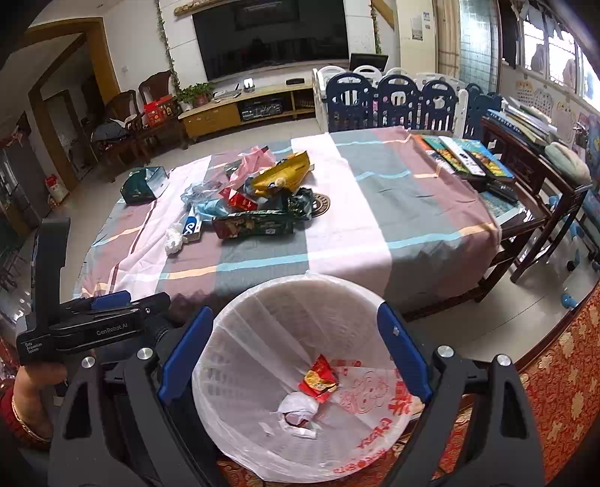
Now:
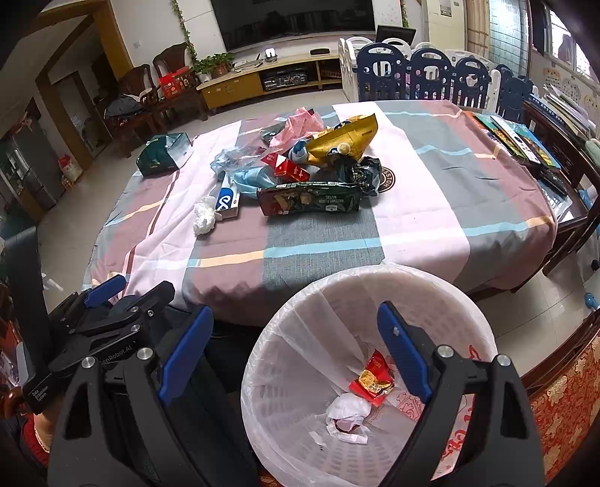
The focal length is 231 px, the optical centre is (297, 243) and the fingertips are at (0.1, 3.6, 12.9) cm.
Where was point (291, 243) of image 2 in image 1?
[237, 260]
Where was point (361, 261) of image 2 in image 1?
[290, 272]
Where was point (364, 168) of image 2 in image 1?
[298, 197]
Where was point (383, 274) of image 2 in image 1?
[305, 282]
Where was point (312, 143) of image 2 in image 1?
[256, 179]
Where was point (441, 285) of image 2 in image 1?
[357, 290]
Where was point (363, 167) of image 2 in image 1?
[297, 196]
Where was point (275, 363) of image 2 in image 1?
[222, 352]
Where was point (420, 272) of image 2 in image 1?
[338, 280]
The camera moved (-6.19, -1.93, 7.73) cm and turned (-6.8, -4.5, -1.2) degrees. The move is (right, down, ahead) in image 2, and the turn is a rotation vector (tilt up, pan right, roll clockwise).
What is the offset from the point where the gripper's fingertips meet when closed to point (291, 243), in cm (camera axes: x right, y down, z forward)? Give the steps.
In image 1: (237, 260)
Lens distortion: small
Corrected for the turn = (237, 260) rotated by (6.8, 4.5, 1.2) degrees = (256, 231)
Disparity in x = 256 - 291 = -35 px
Pixels from centre = 256 - 297 = -41 px
Depth = (focal length × move right - pixels from centre × move ahead) / disparity = (231 × (-6.19) - (-41) × 7.73) / (-35) = (-1429.89 - (-316.93)) / (-35) = -1112.96 / (-35) = 31.8 cm
Right of the camera = (x - centre x) × depth / focal length = (291 - 297) × 31.8 / 231 = -0.8 cm
Down from the camera = (y - centre y) × depth / focal length = (243 - 243) × 31.8 / 231 = 0.0 cm
From the fingertips = (right, down, depth) - fingertips = (-0.8, 0.0, 31.8) - (0.1, 3.6, 12.9) = (-0.9, -3.6, 18.9) cm
Is that point where the fingertips would close? no
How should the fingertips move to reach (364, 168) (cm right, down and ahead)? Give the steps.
In image 1: (298, 197)
Lens distortion: too large to triangulate
Estimated depth ≈ 31.8 cm
Right of the camera ≈ 9.9 cm
Down from the camera ≈ -11.1 cm
From the fingertips = (right, down, depth) - fingertips = (9.9, -11.1, 31.8) - (0.1, 3.6, 12.9) = (9.8, -14.7, 18.9) cm
Is that point where the fingertips would close? no
